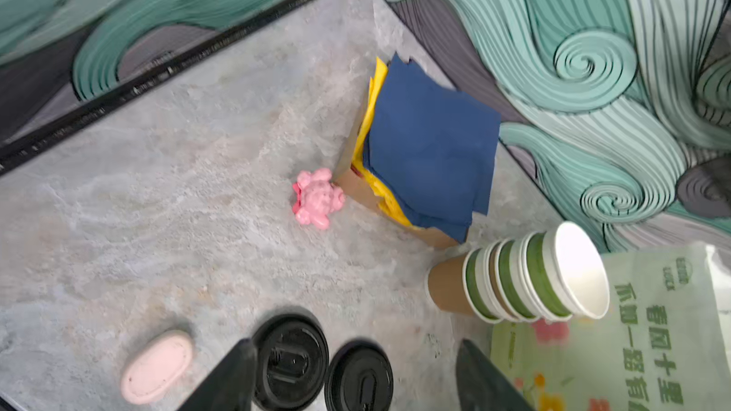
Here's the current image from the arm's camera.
> If this image were a map with north pointing up, which of the cup or the lid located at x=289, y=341 would lie further north?
the cup
> Suppose the pink toy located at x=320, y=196 leans over sideways onto the cup. Which side of the pink toy should be propped, left or right, camera's view?
right
> A scan reads the image's pixels row by row starting from the bottom. Which does it reach first, the pink toy or the lid?
the lid
> If this image were rotated a full 360 degrees, on which side of the lid would the cup be, right or left?
right
> In an image editor, if I drag the lid horizontally until it overlaps the gripper, which direction, left or right, do I drag?
right
